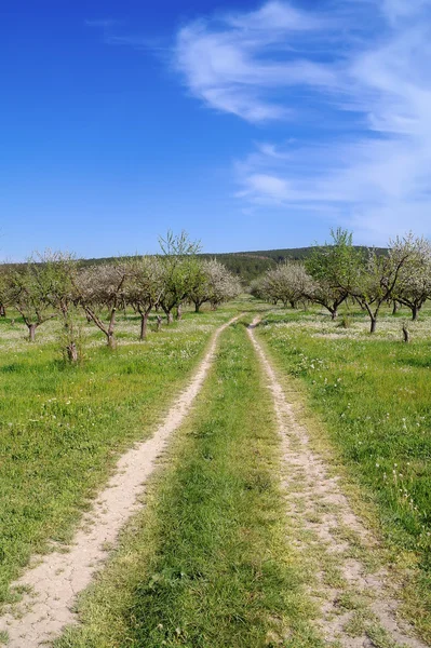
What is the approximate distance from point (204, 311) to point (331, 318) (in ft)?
85.5

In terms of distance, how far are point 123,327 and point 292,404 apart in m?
32.8

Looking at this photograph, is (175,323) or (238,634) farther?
(175,323)

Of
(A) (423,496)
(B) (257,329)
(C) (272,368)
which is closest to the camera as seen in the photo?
(A) (423,496)

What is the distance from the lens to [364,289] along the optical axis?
41.8 meters

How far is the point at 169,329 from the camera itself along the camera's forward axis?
39.2 m

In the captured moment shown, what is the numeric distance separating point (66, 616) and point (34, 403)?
30.5 ft

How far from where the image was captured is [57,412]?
12516 millimetres

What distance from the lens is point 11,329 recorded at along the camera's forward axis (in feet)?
155

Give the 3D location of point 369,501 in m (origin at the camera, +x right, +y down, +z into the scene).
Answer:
(2.86, 3.29, 7.50)

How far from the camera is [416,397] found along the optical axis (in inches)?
520

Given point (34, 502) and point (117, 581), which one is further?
point (34, 502)

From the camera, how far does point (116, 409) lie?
12.9 meters

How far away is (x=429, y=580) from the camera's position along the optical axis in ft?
17.8

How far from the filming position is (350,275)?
143 feet

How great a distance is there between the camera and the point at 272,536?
6.40 m

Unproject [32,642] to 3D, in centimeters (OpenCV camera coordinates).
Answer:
(-208, 363, 462)

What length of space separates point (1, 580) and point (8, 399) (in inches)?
358

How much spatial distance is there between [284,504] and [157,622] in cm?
333

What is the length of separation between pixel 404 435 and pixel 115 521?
726cm

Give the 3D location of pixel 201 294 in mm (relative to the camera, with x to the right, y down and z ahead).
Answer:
(-2188, -4628, 63094)

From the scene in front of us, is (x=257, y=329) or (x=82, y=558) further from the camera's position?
(x=257, y=329)

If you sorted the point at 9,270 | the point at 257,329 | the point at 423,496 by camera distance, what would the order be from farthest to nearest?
the point at 9,270
the point at 257,329
the point at 423,496
